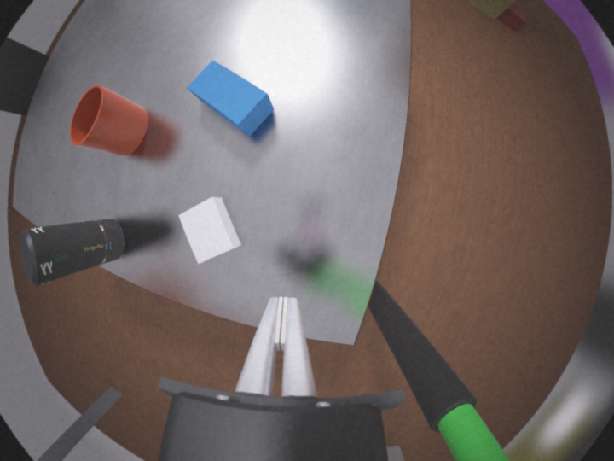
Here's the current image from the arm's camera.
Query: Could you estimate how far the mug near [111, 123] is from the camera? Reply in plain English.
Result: The depth is 14.0 centimeters.
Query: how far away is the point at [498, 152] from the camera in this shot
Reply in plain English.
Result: It's 92.3 centimeters away.
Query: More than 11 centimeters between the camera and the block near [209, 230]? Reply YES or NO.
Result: YES
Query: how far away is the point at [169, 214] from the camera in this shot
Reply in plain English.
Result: I'd estimate 20.6 centimeters.
